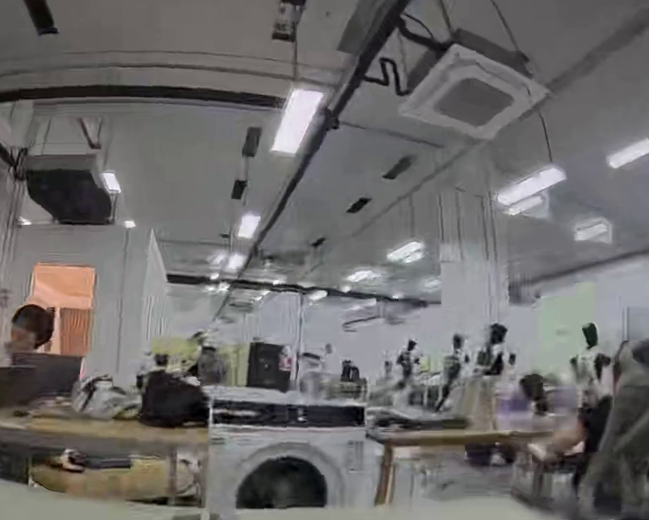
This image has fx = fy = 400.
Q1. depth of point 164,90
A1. Close to 3.73 m.

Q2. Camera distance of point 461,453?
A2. Close to 4.04 m.

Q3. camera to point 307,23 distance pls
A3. About 4.80 m from the camera.

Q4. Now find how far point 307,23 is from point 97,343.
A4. Somewhere around 5.57 m.

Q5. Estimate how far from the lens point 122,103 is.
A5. It's about 5.95 m away.

